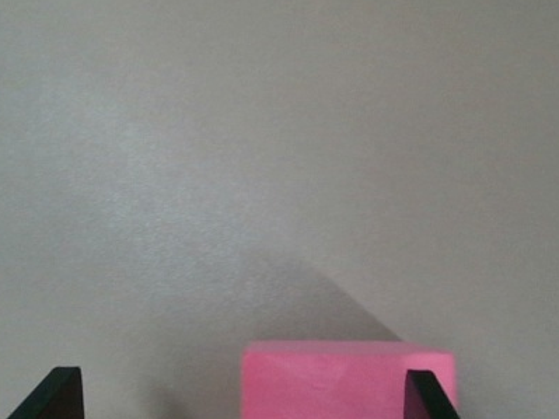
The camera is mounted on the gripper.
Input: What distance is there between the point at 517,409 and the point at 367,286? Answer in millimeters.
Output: 73 mm
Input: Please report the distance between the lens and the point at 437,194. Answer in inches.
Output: 8.8 in
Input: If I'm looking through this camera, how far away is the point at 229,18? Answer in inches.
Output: 9.4 in
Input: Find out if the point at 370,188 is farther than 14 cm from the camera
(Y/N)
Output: Y
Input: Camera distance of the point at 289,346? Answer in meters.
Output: 0.173 m
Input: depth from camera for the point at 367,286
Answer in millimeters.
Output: 216 mm
